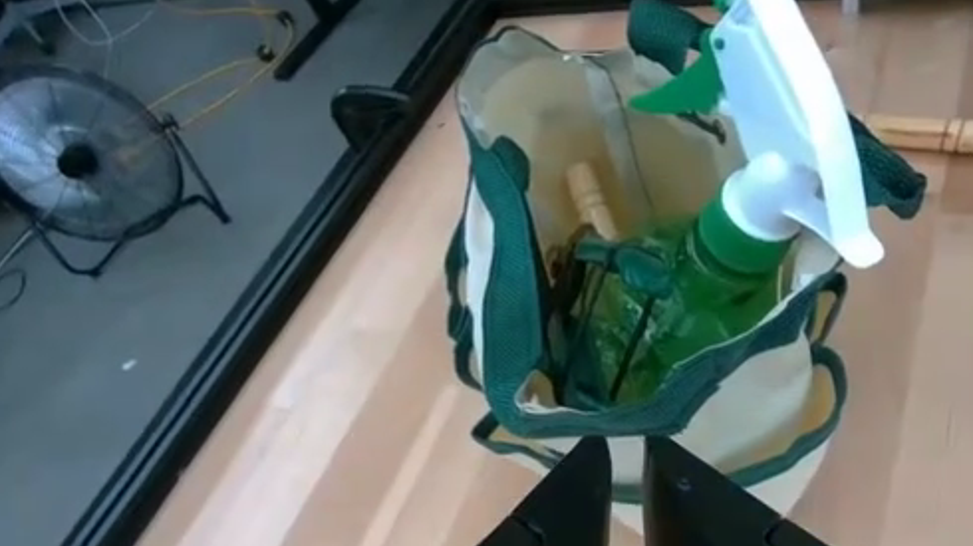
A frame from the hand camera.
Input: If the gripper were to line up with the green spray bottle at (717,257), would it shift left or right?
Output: Right for the green spray bottle at (717,257).
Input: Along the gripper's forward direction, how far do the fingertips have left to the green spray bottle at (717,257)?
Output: It's 10.7 cm.
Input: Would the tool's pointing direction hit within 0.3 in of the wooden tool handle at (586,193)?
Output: No.
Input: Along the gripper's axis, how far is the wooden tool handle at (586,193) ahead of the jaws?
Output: It's 24.1 cm.
